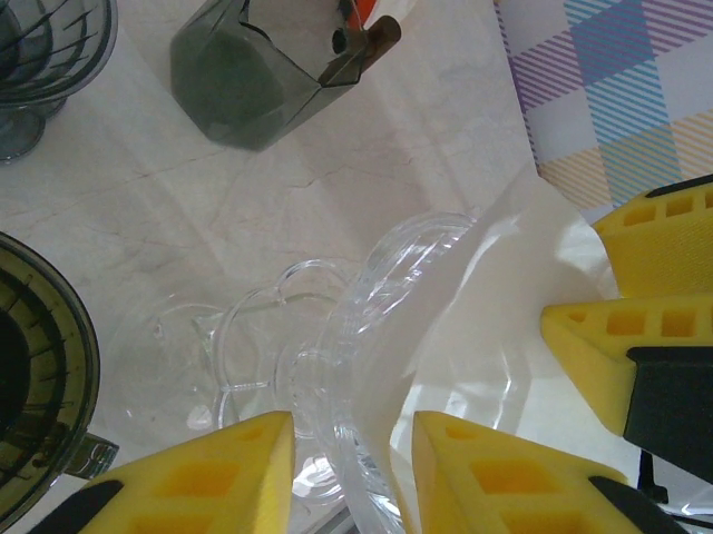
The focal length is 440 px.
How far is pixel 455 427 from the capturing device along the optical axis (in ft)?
0.262

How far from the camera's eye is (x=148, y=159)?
0.260m

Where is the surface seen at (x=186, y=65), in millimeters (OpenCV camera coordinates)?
(-98, -122, 260)

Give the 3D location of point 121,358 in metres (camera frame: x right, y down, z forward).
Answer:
(-0.123, 0.049, 0.234)

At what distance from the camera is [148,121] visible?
264mm

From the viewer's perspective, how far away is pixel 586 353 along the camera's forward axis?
0.124 metres

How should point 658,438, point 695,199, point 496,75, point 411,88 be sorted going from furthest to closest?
point 496,75 → point 411,88 → point 695,199 → point 658,438

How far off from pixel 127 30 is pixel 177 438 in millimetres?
245

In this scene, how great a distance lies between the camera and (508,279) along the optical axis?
0.139 m

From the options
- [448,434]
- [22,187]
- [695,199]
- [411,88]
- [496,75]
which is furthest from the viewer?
[496,75]

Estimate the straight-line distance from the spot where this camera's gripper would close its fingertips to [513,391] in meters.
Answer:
0.077

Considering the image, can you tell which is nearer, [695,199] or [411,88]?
[695,199]

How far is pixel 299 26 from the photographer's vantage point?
0.362 metres

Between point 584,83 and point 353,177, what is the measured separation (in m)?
0.465

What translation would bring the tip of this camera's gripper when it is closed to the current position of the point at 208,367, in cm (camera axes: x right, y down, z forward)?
(-8.7, 2.5, 17.4)

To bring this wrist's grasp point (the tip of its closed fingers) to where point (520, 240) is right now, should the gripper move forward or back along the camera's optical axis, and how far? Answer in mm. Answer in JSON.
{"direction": "forward", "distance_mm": 46}

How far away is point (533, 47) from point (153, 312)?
682 mm

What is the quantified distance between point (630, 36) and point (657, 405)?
65.9 centimetres

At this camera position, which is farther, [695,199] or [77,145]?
[77,145]

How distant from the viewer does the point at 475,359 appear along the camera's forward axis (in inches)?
5.41

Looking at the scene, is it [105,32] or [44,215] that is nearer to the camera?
[105,32]

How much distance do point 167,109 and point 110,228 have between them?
8.6 centimetres

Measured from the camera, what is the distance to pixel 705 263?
0.474 feet

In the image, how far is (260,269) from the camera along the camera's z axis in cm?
30.2

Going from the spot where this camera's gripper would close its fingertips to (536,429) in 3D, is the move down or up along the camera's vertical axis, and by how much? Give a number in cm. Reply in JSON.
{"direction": "down", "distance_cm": 2.0}

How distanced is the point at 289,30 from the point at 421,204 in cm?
19.8

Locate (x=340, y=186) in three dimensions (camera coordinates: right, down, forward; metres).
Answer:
(-0.008, -0.069, 0.366)
